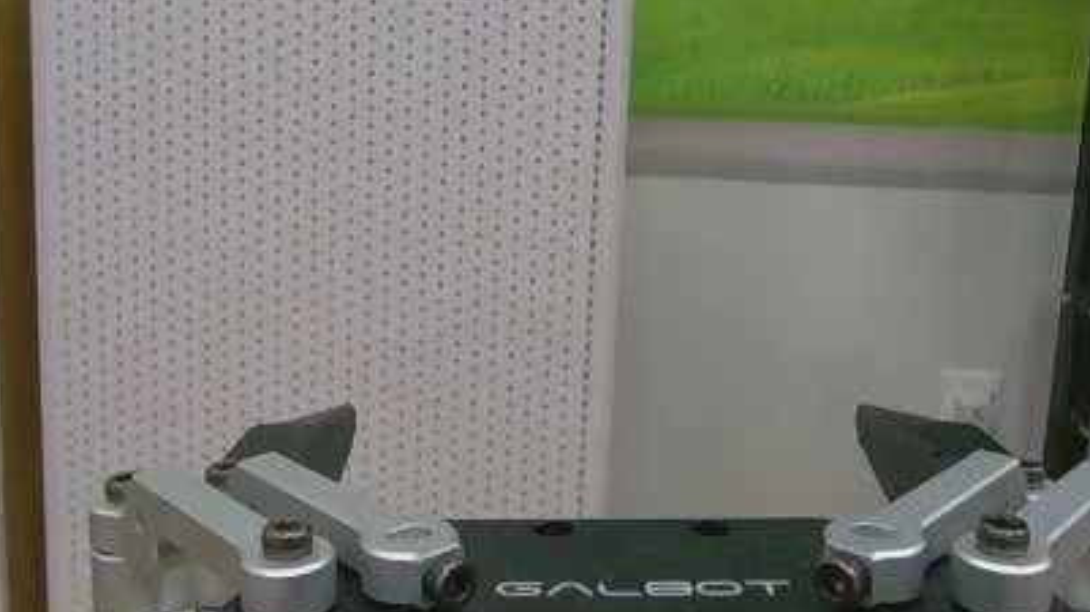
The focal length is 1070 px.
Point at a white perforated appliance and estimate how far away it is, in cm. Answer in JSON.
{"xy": [335, 55], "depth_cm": 97.5}
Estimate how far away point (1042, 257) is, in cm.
149.2
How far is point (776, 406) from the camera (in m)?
1.553
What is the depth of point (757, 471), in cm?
157.1
